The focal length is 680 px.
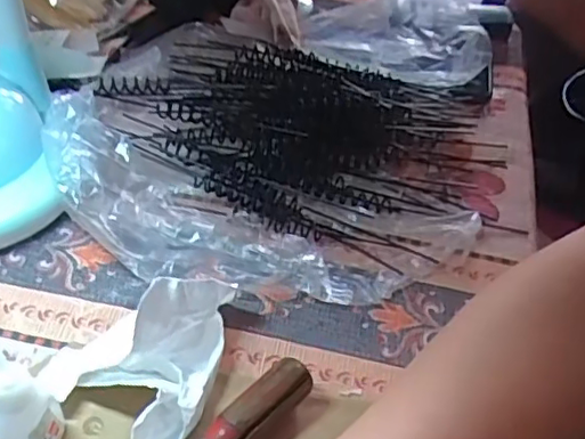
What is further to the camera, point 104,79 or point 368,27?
point 368,27

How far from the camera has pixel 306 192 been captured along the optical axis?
439 mm

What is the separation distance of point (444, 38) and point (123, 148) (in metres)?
0.270

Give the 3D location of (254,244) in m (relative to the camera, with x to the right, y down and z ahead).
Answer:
(-0.022, 0.015, 0.399)

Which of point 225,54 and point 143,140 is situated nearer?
point 143,140

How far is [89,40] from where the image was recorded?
0.522m

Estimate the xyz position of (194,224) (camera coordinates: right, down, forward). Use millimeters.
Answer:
(-57, 3, 397)

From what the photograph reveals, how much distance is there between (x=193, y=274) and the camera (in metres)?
0.393

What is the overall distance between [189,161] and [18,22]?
12.9 centimetres

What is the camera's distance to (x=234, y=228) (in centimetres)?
40.5

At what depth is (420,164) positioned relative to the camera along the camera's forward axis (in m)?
0.473

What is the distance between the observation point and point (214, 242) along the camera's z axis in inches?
15.72

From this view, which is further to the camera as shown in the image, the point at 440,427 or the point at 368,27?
the point at 368,27

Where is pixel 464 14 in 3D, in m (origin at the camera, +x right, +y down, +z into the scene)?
(0.134, -0.160, 0.536)

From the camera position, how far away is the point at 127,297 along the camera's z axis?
381 millimetres

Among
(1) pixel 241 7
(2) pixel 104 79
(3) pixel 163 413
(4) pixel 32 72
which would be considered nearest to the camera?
(3) pixel 163 413

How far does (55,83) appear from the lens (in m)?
0.487

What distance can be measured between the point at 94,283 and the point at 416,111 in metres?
0.258

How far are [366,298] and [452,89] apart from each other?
21.6 centimetres

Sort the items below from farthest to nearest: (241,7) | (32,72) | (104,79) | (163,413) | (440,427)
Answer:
(241,7)
(104,79)
(32,72)
(163,413)
(440,427)

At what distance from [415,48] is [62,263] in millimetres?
308

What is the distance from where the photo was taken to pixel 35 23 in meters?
0.551

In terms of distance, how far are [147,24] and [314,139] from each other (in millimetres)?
204
